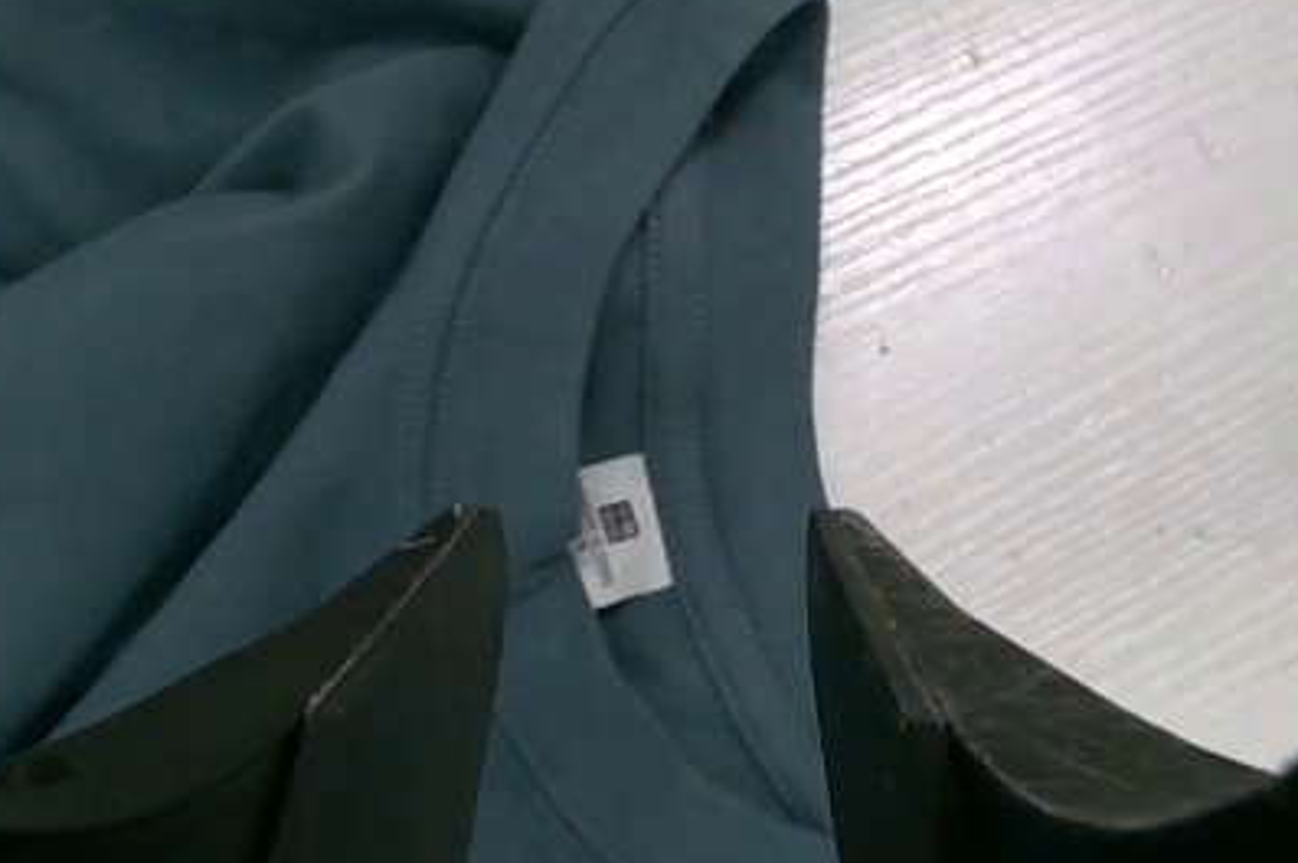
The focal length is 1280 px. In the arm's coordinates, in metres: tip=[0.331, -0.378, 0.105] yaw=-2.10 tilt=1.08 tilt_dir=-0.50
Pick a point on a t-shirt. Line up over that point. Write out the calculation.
T-shirt: pixel (109, 266)
Going straight down, the gripper lands at: (687, 569)
Error right in the image ~ -0.089 m
Error up in the image ~ 0.045 m
Image right, in the arm's axes = (cos(yaw), sin(yaw)) = (cos(-2.10), sin(-2.10)) = (-0.505, -0.863)
Image up, in the arm's axes = (-sin(yaw), cos(yaw)) = (0.863, -0.505)
Move = error right * image right + error up * image up = -0.089 * (-0.505, -0.863) + 0.045 * (0.863, -0.505) = (0.084, 0.054) m
Target = tip + move = (0.331, -0.378) + (0.084, 0.054) = (0.415, -0.324) m
Length of the move = sqrt(0.084**2 + 0.054**2) = 0.100 m
Lined up before the move (within 0.02 m)? 0.100 >= 0.02, so no
